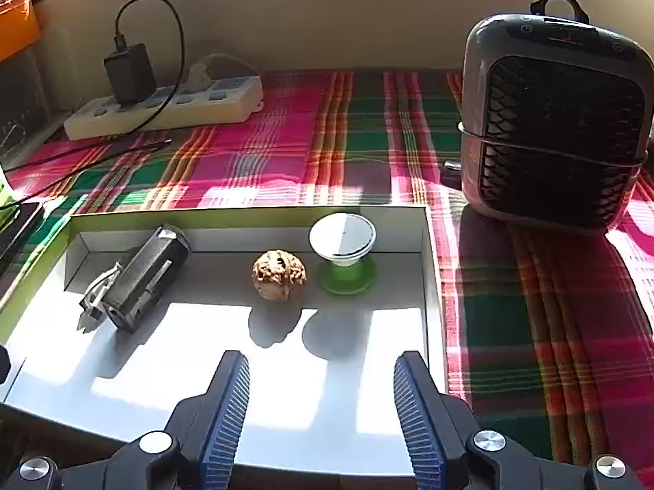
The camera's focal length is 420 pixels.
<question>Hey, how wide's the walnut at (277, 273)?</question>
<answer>About 2.7cm</answer>
